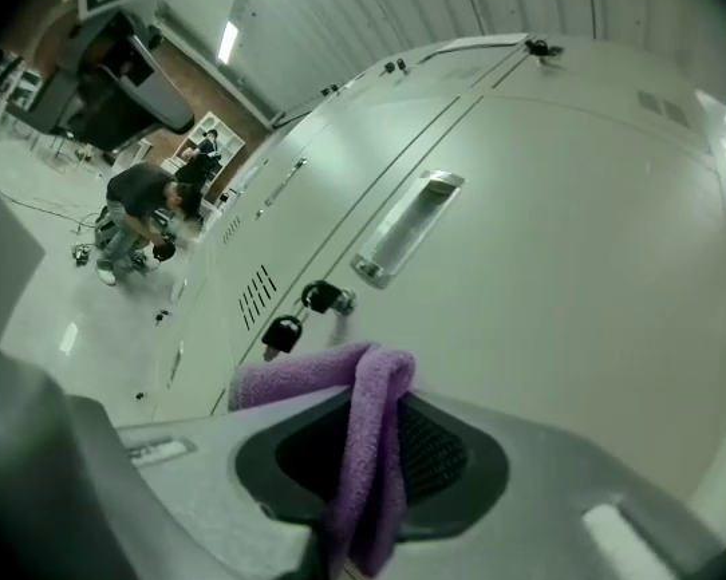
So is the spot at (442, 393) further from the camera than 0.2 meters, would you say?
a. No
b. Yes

a

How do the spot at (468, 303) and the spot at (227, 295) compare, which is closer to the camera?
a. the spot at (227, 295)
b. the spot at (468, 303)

b

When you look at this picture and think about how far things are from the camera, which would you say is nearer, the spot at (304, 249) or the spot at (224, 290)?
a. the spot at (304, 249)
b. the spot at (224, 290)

a

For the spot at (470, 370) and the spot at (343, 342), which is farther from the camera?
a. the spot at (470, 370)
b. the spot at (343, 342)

b

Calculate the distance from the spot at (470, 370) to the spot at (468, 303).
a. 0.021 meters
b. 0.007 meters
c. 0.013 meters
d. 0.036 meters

d

